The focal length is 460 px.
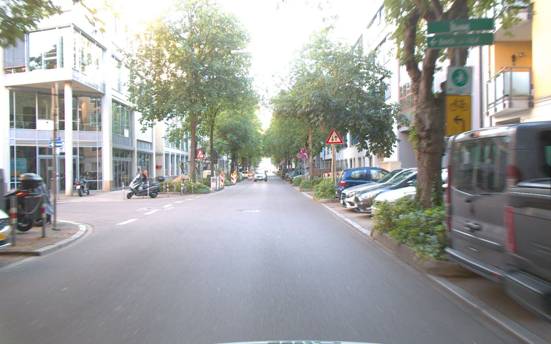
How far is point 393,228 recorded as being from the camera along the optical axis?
31.3 feet

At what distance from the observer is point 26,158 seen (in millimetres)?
36043

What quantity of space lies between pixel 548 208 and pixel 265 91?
102 feet

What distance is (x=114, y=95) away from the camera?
33.9 meters

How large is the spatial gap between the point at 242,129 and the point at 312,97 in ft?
123

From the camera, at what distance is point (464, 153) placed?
5869 millimetres

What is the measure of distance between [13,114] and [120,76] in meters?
8.70

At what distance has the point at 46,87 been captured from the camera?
1150 inches

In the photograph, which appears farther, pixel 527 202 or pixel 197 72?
pixel 197 72

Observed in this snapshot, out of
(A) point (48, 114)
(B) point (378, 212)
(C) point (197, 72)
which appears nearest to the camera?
(B) point (378, 212)

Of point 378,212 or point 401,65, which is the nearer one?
point 401,65

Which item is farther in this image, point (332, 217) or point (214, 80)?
point (214, 80)

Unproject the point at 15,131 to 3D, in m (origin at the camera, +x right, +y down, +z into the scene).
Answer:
(-16.82, -2.32, 29.50)

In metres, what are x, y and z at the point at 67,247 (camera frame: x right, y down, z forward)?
(-4.35, 1.54, 9.50)

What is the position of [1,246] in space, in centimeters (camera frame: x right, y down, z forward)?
(-461, 121, 766)

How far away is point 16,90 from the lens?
29.5 meters

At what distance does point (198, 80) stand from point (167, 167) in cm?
2527

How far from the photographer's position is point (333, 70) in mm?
23379

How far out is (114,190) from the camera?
33.4m

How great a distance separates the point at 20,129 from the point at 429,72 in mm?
28419

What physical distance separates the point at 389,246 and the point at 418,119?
2504 millimetres

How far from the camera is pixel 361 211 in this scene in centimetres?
1436

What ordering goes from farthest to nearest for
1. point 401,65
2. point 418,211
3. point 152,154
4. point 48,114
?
point 152,154 → point 48,114 → point 401,65 → point 418,211
